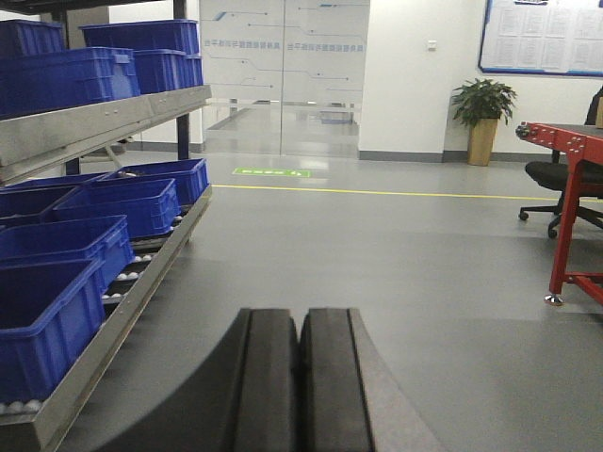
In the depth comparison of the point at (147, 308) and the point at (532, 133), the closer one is the point at (147, 308).
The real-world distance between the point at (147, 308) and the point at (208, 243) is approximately 78 centimeters.
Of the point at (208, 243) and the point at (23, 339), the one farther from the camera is the point at (208, 243).
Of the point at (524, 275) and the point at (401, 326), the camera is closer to the point at (401, 326).
